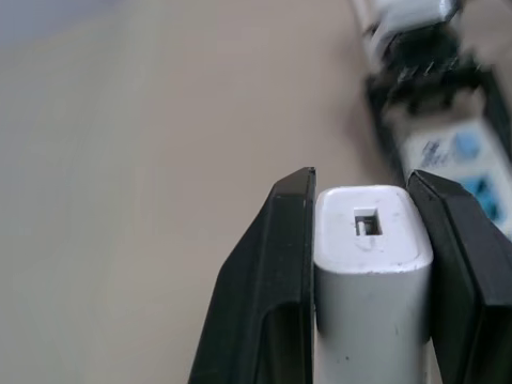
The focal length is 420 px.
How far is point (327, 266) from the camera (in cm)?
7.1
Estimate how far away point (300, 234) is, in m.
0.07
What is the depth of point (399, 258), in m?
0.07
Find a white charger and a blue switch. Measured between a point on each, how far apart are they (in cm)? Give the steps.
White charger: at (373, 246), depth: about 7.5 cm
Blue switch: at (465, 141), depth: about 26.0 cm
Difference across the image: about 8.4 cm
Depth difference = 26.0 - 7.5 = 18.5 cm
Distance = sqrt(difference across the image^2 + depth difference^2) = sqrt(8.4^2 + 18.5^2) = 20.3 cm
